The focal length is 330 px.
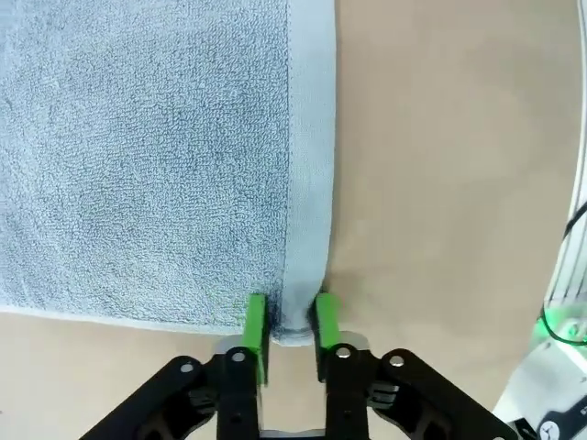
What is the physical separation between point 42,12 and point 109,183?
0.098m

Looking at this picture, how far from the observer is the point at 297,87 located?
4.81 inches

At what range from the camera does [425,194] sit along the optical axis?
138 millimetres

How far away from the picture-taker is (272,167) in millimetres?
133

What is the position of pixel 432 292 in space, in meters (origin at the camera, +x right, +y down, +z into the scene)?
(0.071, 0.034, 0.156)

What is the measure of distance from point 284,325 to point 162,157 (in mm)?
96

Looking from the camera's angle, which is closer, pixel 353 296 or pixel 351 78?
pixel 351 78

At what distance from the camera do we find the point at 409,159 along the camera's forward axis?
5.21 inches

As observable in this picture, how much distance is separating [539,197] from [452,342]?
9.4 cm

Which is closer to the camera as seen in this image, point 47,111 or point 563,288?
point 47,111

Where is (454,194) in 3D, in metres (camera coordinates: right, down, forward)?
(0.073, -0.014, 0.138)

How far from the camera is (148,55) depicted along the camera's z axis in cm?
11.6

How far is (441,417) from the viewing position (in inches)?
2.94

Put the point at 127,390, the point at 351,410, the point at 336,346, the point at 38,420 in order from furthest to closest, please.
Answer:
the point at 38,420 > the point at 127,390 > the point at 336,346 > the point at 351,410

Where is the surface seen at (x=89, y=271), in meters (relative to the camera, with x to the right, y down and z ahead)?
(-0.106, 0.024, 0.151)

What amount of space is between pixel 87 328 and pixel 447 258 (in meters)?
0.203

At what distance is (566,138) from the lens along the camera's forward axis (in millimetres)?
126

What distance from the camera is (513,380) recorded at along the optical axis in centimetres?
35.2

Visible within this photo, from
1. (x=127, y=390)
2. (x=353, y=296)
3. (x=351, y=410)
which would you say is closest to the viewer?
(x=351, y=410)

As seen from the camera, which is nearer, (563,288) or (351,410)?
(351,410)

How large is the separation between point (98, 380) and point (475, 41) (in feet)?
0.949

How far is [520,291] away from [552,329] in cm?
28.5

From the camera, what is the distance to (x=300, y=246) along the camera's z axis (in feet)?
0.477
